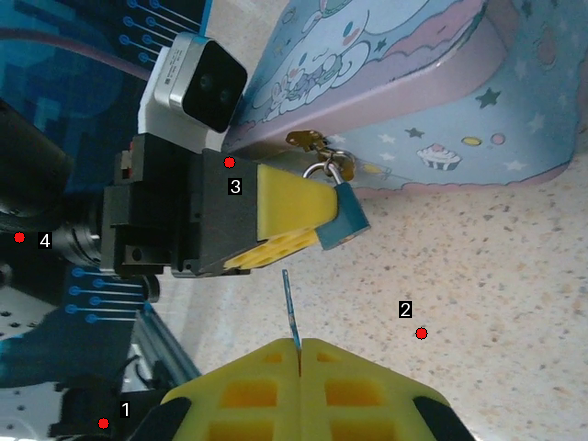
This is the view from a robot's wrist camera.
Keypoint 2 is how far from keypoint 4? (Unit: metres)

about 0.244 m

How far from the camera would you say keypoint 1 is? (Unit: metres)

about 0.416 m

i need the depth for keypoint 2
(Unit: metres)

about 0.206 m

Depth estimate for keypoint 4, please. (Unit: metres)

about 0.213 m

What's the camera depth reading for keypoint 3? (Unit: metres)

about 0.168 m

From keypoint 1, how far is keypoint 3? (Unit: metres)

about 0.409 m

